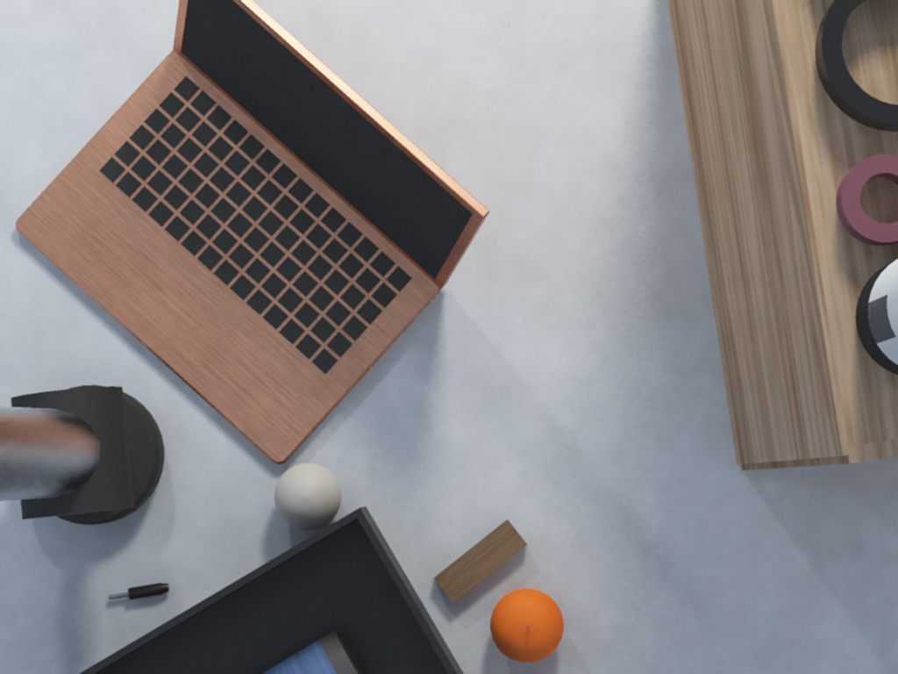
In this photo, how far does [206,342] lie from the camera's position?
1.80 metres

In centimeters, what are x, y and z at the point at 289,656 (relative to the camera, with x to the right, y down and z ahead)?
(-13.6, 27.2, 179.2)

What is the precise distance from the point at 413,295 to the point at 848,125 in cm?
56.0

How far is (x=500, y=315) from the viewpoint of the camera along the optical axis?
5.958 ft

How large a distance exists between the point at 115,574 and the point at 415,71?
505 millimetres

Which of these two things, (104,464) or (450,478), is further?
(450,478)

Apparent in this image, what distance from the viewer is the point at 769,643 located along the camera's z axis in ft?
5.89

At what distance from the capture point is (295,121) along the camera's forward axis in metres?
1.75

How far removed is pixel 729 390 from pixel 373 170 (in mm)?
360

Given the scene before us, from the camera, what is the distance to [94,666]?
1676 millimetres

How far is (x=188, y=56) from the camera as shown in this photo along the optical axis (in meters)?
1.81

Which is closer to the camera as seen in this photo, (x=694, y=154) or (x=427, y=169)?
(x=427, y=169)

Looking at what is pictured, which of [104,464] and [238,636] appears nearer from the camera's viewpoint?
[104,464]

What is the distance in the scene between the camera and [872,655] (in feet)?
5.89

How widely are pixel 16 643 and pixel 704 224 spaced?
2.260 feet

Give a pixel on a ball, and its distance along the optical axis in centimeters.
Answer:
[308,496], 174.8 centimeters

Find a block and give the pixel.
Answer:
(481, 561)

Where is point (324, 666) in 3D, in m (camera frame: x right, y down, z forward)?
(-0.102, 0.272, 1.736)

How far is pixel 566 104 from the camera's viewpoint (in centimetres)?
182.9
